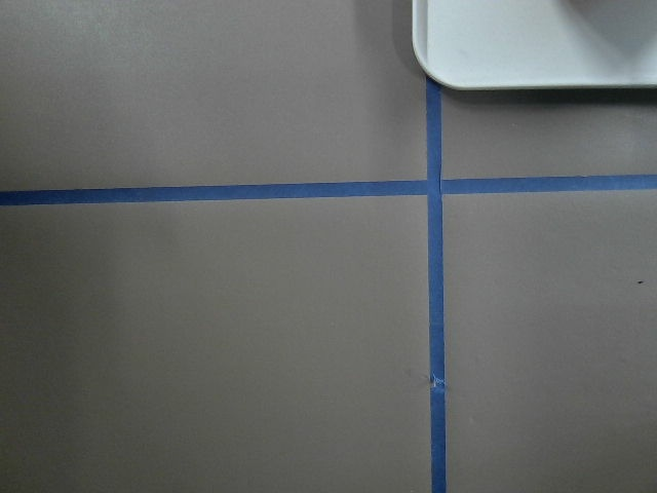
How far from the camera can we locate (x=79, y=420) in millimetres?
343

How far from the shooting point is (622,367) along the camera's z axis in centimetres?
32.4

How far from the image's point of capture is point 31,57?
335mm

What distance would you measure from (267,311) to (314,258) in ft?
0.16

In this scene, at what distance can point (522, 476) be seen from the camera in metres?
0.33

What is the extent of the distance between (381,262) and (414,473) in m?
0.15

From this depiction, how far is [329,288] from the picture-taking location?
0.33 m

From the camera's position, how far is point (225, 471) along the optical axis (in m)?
0.34

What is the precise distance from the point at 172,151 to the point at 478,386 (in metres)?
0.27

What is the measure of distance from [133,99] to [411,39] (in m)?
0.20

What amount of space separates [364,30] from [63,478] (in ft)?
1.26

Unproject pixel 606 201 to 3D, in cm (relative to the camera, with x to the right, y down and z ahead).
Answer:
(18.6, -3.2, 32.0)

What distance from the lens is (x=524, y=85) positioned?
309 mm

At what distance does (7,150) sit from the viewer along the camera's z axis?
338 mm

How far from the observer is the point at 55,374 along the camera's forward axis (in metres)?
0.34

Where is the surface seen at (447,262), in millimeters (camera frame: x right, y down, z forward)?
(81, 9, 327)

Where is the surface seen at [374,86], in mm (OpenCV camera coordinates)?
(31, -110, 324)

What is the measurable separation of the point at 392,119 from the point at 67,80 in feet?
0.75
